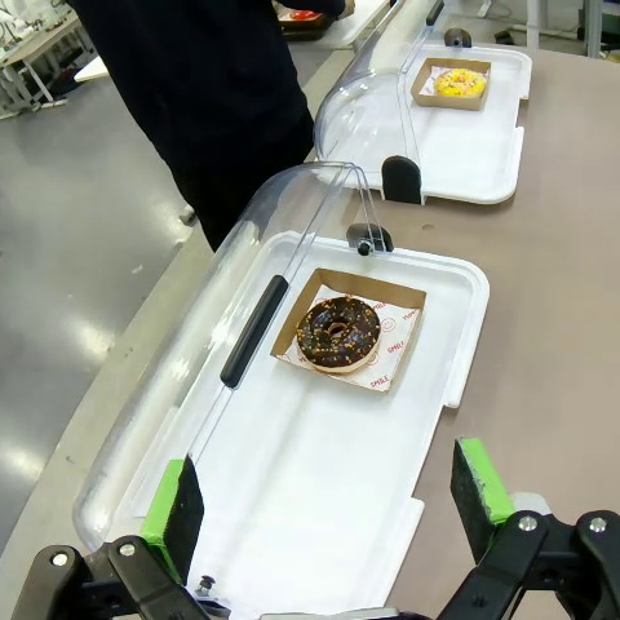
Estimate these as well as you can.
### Which way do you tap the yellow donut seen at (459,83), right or left in this view, to open the gap between it and the chocolate donut seen at (337,335)?
Options: right | left
right

### If the chocolate donut seen at (337,335) stays put and the yellow donut seen at (459,83) is nudged so they separate, which way is the yellow donut seen at (459,83) nudged, left or right, as the camera sees it?
Options: left | right
right

